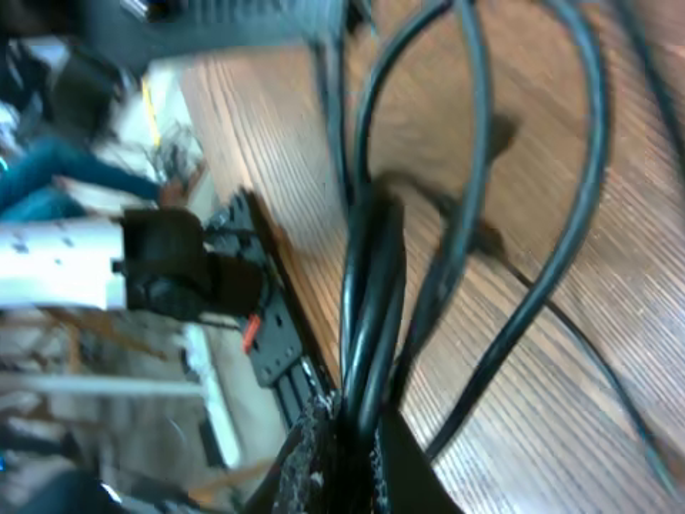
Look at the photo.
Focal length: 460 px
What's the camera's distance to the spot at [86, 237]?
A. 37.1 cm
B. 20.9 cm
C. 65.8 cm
A
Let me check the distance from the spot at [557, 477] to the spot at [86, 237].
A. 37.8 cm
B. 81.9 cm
A
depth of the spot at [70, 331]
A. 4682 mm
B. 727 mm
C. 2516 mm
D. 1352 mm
C
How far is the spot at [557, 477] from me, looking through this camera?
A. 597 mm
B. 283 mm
B
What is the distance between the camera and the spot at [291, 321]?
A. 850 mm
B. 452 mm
B
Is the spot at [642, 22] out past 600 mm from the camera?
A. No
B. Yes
A
